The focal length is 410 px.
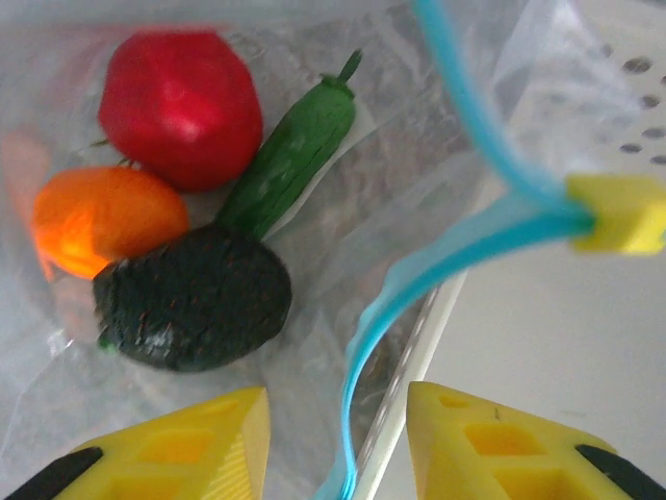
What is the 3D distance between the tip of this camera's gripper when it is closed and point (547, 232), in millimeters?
60

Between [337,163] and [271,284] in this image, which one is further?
[337,163]

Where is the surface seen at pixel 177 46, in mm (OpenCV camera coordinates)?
(-64, -83, 163)

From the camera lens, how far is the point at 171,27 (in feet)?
0.789

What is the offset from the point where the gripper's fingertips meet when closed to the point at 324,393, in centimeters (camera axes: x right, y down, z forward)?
(-0.6, 3.7, 11.4)

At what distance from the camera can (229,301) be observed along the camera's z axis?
0.518 ft

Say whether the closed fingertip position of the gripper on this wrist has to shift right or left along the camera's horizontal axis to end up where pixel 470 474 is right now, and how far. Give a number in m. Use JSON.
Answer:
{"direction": "right", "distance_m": 0.018}

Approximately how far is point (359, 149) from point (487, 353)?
127 millimetres

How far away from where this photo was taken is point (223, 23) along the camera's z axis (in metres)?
0.239

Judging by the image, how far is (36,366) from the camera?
0.216 metres

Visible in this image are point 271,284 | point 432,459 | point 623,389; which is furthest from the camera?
point 623,389

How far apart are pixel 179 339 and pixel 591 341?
194mm

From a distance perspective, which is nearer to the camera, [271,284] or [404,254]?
[271,284]

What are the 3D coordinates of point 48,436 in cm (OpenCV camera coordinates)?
(-14.9, 9.7, 21.0)

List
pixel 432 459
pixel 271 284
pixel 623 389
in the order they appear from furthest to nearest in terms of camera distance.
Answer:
pixel 623 389 → pixel 271 284 → pixel 432 459

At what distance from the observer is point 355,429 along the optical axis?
204 millimetres

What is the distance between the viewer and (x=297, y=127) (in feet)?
0.638

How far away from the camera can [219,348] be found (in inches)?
6.20

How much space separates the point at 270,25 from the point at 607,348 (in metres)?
0.254

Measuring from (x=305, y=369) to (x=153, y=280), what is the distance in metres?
0.093

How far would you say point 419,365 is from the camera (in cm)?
20.6

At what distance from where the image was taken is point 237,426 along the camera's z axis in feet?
0.233

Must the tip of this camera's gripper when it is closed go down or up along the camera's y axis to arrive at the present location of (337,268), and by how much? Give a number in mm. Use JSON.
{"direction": "up", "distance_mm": 26}

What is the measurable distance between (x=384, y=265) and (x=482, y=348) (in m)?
0.065

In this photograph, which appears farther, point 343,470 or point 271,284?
point 343,470

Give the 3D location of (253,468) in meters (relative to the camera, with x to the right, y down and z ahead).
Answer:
(-0.016, 0.043, 0.079)

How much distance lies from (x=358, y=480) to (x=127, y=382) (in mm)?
129
